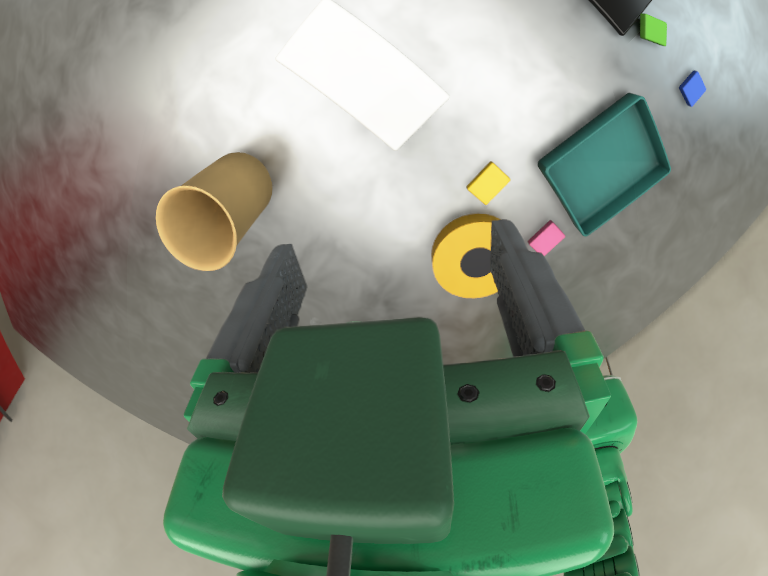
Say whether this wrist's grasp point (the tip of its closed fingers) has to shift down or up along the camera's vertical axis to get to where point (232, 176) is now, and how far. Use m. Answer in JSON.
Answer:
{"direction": "up", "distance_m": 0.081}

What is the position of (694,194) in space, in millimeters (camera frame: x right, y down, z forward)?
(407, -123, 279)

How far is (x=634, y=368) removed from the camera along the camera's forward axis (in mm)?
1421

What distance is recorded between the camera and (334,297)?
0.409m

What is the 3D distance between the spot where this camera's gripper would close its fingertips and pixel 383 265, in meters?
0.219

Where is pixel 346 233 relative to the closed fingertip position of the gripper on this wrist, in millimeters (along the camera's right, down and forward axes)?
(-45, -43, 194)

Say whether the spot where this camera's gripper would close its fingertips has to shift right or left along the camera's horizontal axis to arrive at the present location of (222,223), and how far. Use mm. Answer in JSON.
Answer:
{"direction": "left", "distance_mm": 176}

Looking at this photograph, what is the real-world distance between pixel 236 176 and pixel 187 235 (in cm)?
7.6

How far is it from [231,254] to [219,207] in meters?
0.111

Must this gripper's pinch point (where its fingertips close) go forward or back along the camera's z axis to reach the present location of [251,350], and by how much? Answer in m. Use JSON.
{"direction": "back", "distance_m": 0.054}

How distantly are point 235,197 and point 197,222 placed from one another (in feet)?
0.254

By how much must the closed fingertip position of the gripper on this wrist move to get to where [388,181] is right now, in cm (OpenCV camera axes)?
(0.0, -8.9, 15.5)

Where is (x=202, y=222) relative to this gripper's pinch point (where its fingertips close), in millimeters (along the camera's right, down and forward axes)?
(-189, -51, 137)

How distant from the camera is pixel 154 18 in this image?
0.190 metres

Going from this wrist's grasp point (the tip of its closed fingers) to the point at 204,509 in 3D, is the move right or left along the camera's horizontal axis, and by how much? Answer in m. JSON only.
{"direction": "left", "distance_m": 0.041}

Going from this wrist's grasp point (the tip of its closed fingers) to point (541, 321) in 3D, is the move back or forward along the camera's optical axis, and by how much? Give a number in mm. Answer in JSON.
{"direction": "back", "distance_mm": 66}

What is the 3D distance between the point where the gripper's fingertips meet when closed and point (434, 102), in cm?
18.0

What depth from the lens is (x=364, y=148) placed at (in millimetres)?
292

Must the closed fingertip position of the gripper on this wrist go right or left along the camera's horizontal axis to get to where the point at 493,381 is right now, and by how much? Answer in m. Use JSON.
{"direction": "right", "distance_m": 0.020}

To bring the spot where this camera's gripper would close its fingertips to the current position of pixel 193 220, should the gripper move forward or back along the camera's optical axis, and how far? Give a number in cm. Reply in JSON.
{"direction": "forward", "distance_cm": 12.6}
